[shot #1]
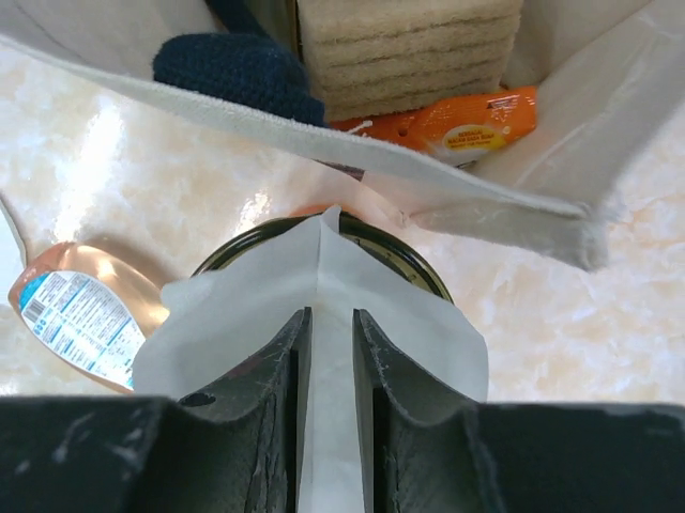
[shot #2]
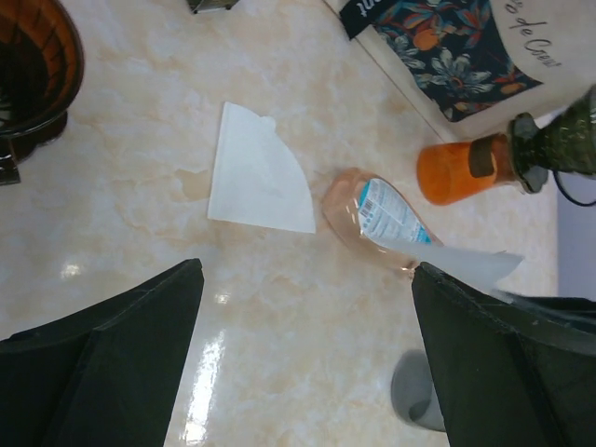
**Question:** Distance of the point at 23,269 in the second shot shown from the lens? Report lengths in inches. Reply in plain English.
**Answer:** That's 9.7 in.

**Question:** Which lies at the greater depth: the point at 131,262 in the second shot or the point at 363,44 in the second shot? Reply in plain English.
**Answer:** The more distant is the point at 363,44 in the second shot.

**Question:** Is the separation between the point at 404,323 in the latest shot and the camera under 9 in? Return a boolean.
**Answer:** false

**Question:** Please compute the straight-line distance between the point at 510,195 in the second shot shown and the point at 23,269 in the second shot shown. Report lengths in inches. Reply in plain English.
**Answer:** Looks like 28.5 in.

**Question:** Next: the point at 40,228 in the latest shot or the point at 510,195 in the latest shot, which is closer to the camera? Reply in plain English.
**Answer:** The point at 40,228 in the latest shot is closer.

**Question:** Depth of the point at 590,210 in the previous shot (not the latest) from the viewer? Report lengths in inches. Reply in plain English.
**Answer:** It's about 3.4 in away.

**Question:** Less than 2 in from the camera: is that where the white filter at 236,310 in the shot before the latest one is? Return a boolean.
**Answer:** false

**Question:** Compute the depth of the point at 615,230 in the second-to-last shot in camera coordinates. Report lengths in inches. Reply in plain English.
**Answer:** The point at 615,230 in the second-to-last shot sits about 14.0 in away.

